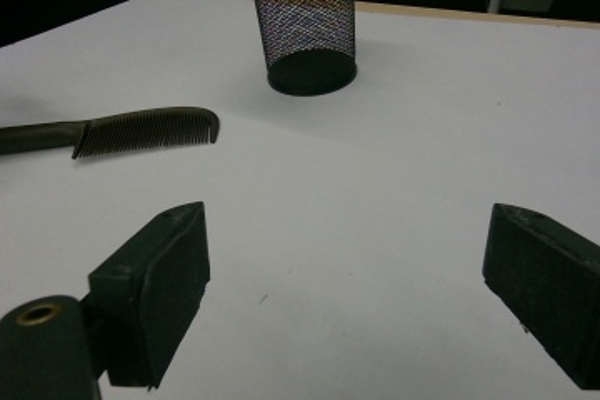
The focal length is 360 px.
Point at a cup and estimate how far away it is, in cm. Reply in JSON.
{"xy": [305, 27], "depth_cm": 27.1}
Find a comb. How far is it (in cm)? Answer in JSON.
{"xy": [169, 127], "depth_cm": 28.5}
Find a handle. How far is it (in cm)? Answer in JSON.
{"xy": [17, 139], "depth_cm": 27.8}
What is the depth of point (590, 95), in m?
0.272
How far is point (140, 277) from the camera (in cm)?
6.3
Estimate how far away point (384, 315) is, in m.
0.164
